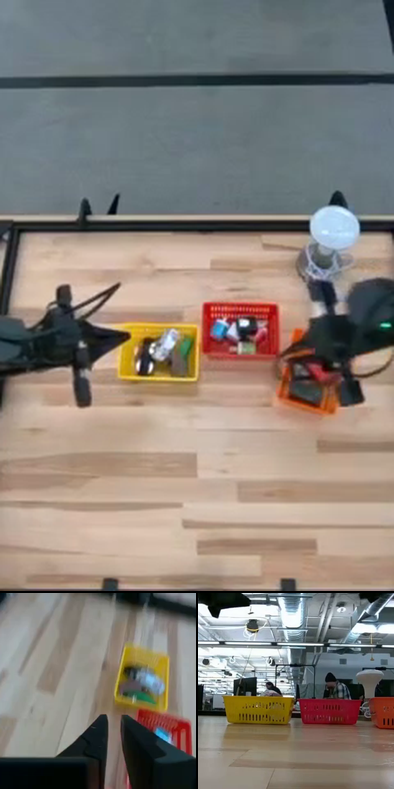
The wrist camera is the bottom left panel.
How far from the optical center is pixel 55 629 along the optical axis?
49.2 cm

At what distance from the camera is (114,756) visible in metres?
0.35

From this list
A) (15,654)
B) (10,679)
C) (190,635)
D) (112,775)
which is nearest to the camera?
(112,775)

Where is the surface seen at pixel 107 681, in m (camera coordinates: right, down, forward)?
(0.025, -0.025, 0.437)

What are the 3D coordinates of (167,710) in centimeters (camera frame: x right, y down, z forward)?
(16.8, 4.6, 42.4)

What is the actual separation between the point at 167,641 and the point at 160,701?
248mm

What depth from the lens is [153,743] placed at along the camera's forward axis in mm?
69

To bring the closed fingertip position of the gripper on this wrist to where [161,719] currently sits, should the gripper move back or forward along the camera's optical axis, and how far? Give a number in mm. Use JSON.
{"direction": "forward", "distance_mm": 250}

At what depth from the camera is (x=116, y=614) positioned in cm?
56.6

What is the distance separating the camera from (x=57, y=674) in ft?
1.39

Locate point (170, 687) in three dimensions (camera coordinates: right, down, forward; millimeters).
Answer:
(187, -9, 458)

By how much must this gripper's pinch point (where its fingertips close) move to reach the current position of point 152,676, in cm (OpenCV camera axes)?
(10.2, -5.0, 25.9)

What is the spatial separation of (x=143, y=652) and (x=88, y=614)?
0.23m

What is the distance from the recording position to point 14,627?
1.552 ft

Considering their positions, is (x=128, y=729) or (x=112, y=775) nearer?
(x=128, y=729)

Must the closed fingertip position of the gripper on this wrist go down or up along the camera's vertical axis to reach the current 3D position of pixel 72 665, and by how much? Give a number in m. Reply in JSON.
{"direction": "up", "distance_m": 0.084}

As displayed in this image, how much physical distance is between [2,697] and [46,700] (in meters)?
0.09

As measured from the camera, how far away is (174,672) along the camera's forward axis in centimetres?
48.5

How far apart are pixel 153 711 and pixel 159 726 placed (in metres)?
0.04

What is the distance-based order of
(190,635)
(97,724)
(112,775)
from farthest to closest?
1. (190,635)
2. (112,775)
3. (97,724)

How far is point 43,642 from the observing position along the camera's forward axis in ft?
1.52

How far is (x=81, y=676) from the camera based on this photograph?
17.02 inches

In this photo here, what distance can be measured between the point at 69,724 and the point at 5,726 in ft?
0.42

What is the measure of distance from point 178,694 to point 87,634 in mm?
295

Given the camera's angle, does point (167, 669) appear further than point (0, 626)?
No

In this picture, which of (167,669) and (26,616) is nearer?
(167,669)

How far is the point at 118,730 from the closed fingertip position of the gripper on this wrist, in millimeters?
281
